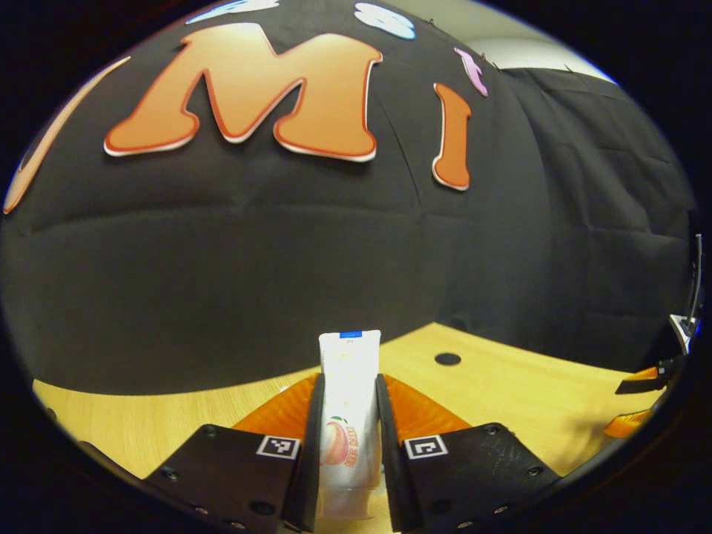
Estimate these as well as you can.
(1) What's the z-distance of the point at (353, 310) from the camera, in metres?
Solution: 0.406 metres.
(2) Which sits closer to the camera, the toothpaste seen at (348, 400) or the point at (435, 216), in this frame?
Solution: The toothpaste seen at (348, 400).
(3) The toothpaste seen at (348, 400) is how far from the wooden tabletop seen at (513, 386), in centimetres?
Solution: 38.5 centimetres.
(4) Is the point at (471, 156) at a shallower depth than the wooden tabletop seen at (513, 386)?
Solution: No.
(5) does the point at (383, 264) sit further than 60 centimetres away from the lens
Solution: No.
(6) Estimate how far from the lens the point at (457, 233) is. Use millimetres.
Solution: 535 millimetres.
